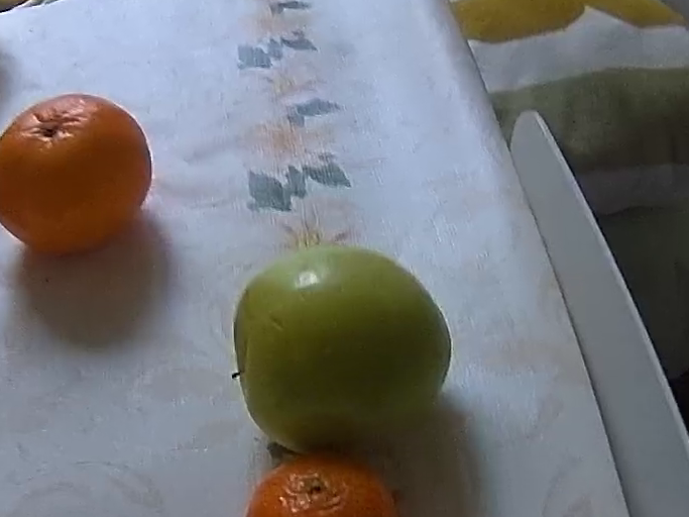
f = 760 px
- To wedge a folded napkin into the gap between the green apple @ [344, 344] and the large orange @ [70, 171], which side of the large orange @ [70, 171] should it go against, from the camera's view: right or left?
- right
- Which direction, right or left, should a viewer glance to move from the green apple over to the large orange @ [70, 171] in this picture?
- left
